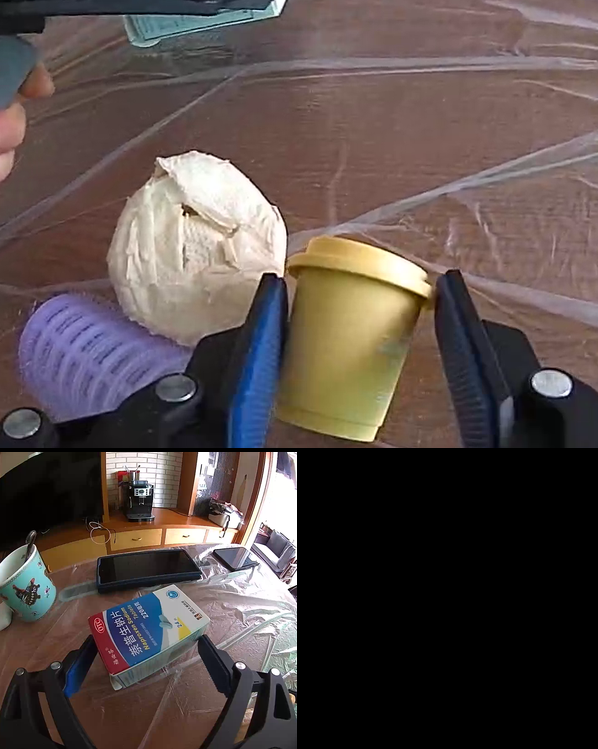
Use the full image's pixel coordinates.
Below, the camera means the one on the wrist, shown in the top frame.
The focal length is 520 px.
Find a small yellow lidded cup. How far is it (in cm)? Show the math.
Location: (351, 341)
Edge pixels: (289, 327), (408, 352)
Size in pixels = sqrt((408 - 289)**2 + (352 - 327)**2) = 122 px
Real size ~ 2.7 cm
Depth = focal length * real size / size in pixels = 520 * 2.7 / 122 = 11.5 cm
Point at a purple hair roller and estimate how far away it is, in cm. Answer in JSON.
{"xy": [92, 356], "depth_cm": 11.8}
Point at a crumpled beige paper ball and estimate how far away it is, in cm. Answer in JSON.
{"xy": [194, 240], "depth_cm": 13.7}
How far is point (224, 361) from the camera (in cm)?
8.6
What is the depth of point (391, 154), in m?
0.187
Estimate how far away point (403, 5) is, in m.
0.247
